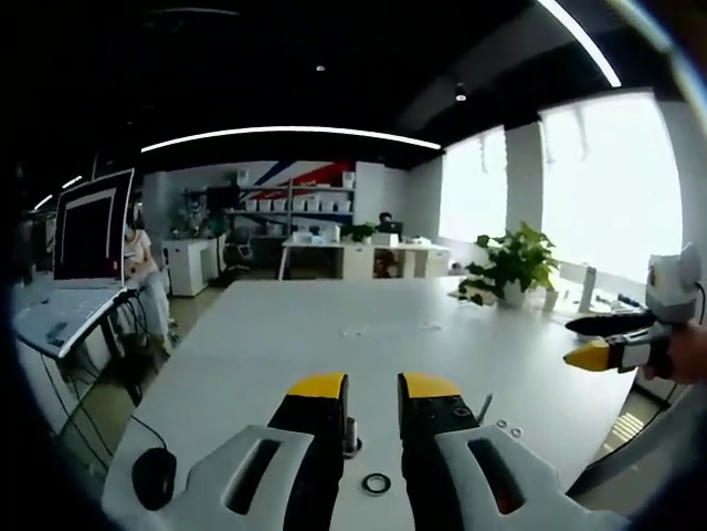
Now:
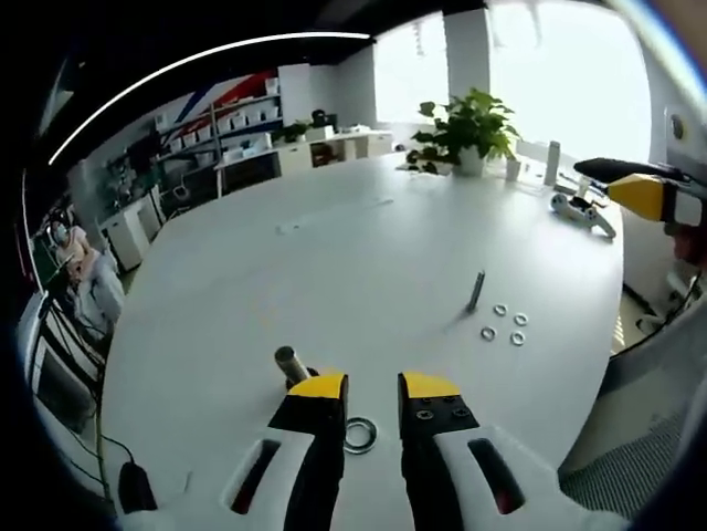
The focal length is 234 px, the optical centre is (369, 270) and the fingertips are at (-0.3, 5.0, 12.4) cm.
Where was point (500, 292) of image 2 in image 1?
[506, 411]
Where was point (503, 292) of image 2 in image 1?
[508, 411]
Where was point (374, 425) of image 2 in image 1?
[389, 478]
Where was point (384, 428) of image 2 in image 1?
[396, 483]
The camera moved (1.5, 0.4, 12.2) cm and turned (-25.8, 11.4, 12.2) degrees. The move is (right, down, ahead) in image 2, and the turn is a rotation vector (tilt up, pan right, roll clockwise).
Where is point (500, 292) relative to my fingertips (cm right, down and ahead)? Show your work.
Match in image 1: (506, 411)
Lens distortion: too large to triangulate
Depth by eye: about 29.0 cm
Right of the camera: about 18.6 cm
Down from the camera: about 3.2 cm
Offset = (right, down, depth) - fingertips = (18.6, 3.2, 29.0) - (-0.3, 5.0, 12.4) = (18.9, -1.8, 16.6) cm
Would closing now pinch that exact spot? no
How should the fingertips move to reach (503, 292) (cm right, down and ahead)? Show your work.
Match in image 1: (508, 411)
Lens distortion: too large to triangulate
Depth by eye: about 29.0 cm
Right of the camera: about 18.9 cm
Down from the camera: about 3.2 cm
Offset = (right, down, depth) - fingertips = (18.9, 3.2, 29.0) - (-0.3, 5.0, 12.4) = (19.2, -1.8, 16.6) cm
Would closing now pinch that exact spot? no
